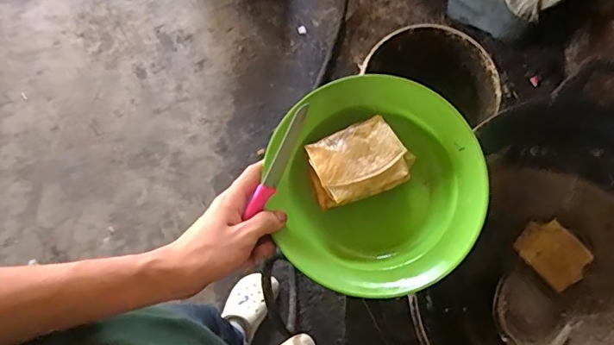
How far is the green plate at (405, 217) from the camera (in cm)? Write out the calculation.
Endpoints: (262, 171), (488, 171)
Real size ≈ 22.4 cm
Apparent size = 488 − 262 = 226 px
Focal length ≈ 490 px
Distance = focal length × real size ÷ apparent size = 490 × 22.4 ÷ 226 = 48.6 cm
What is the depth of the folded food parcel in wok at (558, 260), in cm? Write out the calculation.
Endpoints: (526, 225), (582, 278)
Real size ≈ 11.4 cm
Apparent size = √((582 − 526)² + (278 − 225)²) = 77 px
Distance = focal length × real size ÷ apparent size = 490 × 11.4 ÷ 77 = 72.5 cm
